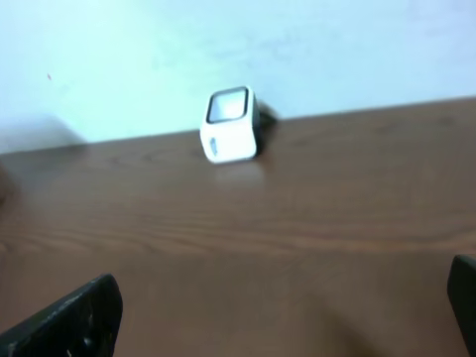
- the scanner ahead of fingertips along the tool axis: 407mm.
- end effector lateral offset to the scanner: 73mm left.
